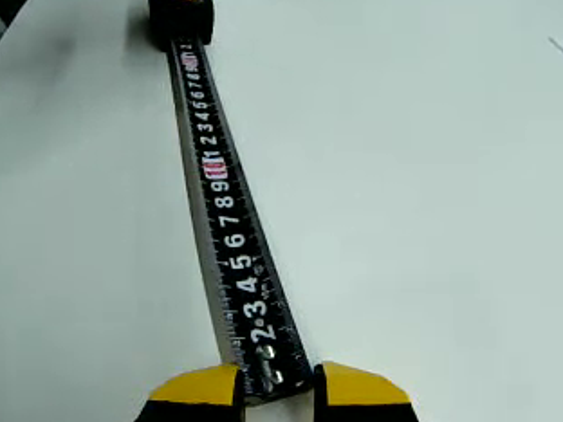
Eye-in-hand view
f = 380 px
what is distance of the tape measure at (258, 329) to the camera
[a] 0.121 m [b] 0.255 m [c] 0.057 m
a
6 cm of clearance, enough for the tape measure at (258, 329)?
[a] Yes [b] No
a
